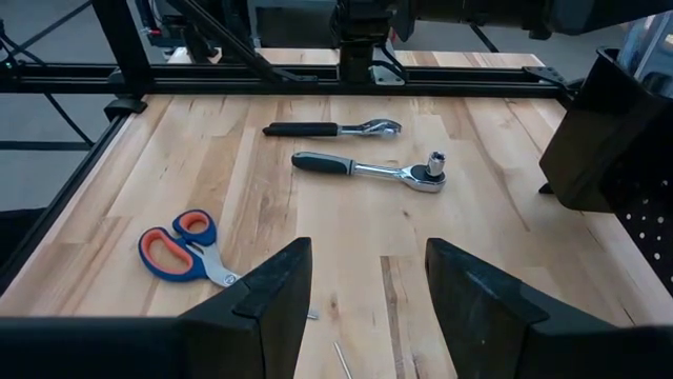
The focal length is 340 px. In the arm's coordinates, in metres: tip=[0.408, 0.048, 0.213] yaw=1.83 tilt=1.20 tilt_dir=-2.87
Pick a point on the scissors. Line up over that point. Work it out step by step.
Scissors: pixel (181, 244)
Going straight down, the gripper lands: below the picture
Offset right in the picture ~ -0.177 m
Offset up in the picture ~ 0.155 m
Picture right, in the arm's axes = (cos(yaw), sin(yaw)) = (cos(1.83), sin(1.83)) = (-0.256, 0.967)
Picture up, in the arm's axes = (-sin(yaw), cos(yaw)) = (-0.967, -0.256)
Move = offset right * picture right + offset up * picture up = -0.177 * (-0.256, 0.967) + 0.155 * (-0.967, -0.256) = (-0.105, -0.211) m
New position = tip + move = (0.408, 0.048) + (-0.105, -0.211) = (0.303, -0.163) m
Distance to move = sqrt((-0.105)**2 + (-0.211)**2) = 0.236 m
Lined up before moving (within 0.02 m)? 0.236 >= 0.02, so no
